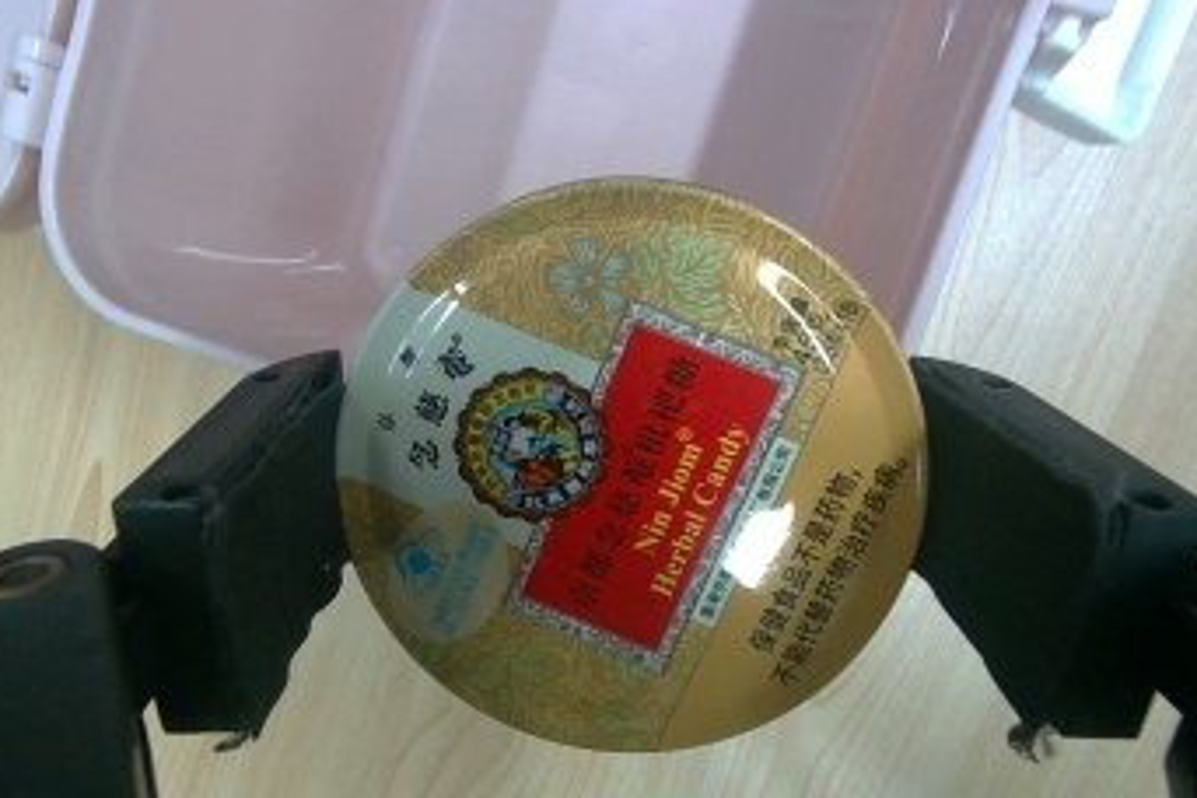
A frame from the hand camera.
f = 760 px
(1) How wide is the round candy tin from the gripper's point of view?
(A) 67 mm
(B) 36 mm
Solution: (A) 67 mm
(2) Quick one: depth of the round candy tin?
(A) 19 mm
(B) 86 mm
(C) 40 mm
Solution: (B) 86 mm
